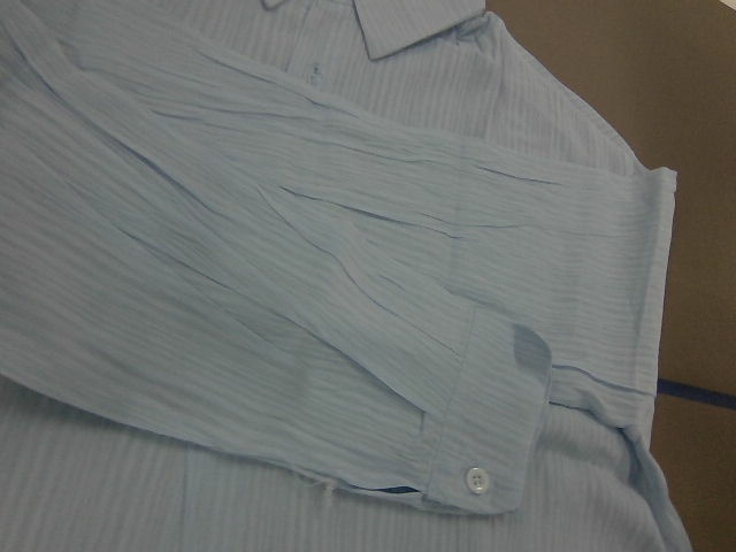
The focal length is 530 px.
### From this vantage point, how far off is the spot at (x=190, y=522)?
21.9 cm from the camera.

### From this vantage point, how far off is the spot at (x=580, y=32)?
41.5 cm from the camera.

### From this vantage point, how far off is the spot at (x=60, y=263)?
22.4 cm from the camera.

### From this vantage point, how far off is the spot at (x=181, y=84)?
26.9 cm from the camera.

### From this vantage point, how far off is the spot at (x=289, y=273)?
26.4 cm from the camera.

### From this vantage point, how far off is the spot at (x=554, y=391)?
30.7 cm from the camera.

